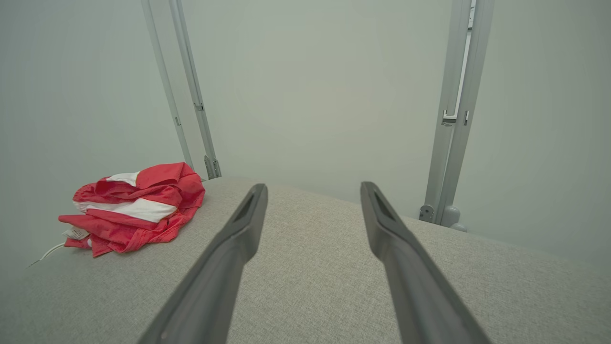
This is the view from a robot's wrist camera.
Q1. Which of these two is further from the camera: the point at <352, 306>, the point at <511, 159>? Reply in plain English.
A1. The point at <511, 159>, I'd say.

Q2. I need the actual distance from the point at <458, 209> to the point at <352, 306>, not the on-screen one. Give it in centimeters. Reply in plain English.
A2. Somewhere around 52.7 centimeters.

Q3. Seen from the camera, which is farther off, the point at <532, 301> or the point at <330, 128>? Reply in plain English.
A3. That would be the point at <330, 128>.

